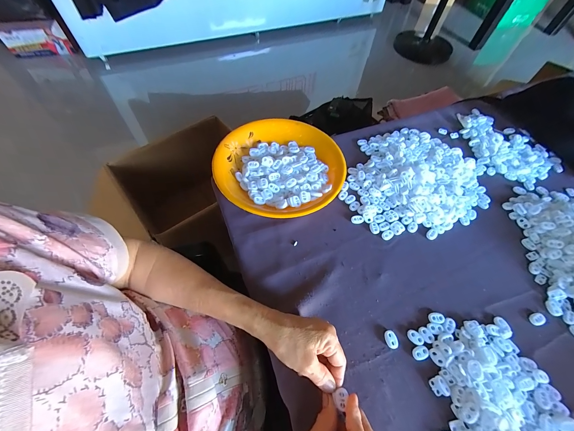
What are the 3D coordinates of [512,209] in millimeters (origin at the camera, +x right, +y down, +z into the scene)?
(437, -12, 472)

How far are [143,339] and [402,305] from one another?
0.34 meters

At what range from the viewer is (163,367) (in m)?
0.25

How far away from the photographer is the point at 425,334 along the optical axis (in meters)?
0.34

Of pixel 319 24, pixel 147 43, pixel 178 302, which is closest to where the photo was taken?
pixel 178 302

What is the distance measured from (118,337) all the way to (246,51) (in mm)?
2591

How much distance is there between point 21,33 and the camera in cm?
178.4

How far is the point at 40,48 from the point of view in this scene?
188.6cm

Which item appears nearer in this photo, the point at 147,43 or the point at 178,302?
the point at 178,302

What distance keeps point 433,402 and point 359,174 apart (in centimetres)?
36.6

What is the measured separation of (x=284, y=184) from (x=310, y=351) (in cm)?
27.4

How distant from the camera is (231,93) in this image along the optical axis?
253.4 cm

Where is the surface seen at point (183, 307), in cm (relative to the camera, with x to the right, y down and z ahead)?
(-13.8, 12.2, 32.6)

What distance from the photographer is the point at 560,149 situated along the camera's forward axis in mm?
553

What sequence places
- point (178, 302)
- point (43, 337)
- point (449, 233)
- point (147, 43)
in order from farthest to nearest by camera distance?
point (147, 43)
point (449, 233)
point (178, 302)
point (43, 337)

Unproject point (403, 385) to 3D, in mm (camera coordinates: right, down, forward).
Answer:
(150, 219, 314)

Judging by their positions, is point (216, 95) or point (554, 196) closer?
point (554, 196)

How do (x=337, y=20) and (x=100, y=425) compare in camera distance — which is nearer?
(x=100, y=425)

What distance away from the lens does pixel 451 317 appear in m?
0.36

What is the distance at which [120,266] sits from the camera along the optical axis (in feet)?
0.94

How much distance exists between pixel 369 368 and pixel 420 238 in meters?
0.23

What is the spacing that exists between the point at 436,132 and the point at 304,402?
2.087 feet

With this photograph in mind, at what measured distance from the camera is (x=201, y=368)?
26.1cm
